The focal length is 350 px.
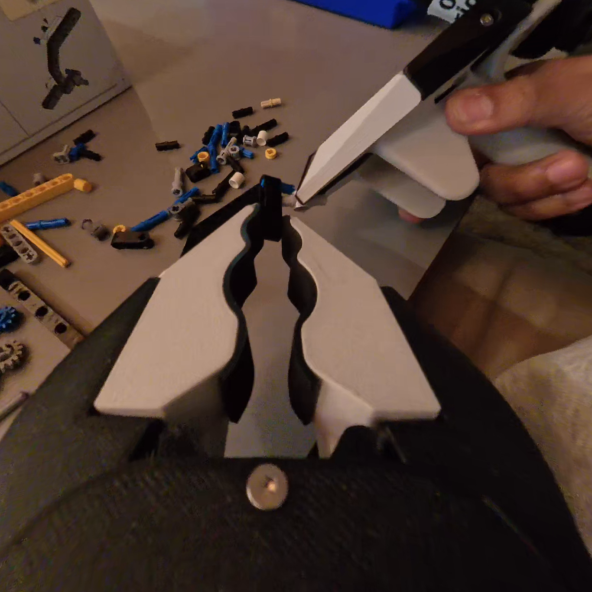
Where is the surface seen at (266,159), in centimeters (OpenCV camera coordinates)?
(-2.0, -9.5, 23.0)

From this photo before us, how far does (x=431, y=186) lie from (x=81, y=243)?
19.4 cm

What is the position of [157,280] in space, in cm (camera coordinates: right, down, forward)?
(-3.8, -0.5, 9.3)

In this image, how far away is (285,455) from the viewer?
153 mm

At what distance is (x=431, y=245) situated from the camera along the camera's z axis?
7.78 inches

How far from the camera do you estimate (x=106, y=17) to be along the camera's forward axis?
33.0 cm

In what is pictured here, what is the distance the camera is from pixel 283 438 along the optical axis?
0.16 m

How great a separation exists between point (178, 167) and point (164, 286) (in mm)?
159

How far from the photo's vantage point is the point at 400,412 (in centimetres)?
6.9

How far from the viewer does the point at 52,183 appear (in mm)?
212

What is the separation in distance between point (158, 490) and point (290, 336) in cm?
12.3

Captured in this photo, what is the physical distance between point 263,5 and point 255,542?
1.467ft

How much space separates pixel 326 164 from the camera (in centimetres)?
14.2

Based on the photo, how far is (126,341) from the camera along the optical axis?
7.7cm

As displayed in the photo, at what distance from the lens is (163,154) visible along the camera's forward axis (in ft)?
0.77

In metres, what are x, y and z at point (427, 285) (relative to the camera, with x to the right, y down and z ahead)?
(0.080, -0.008, 0.220)
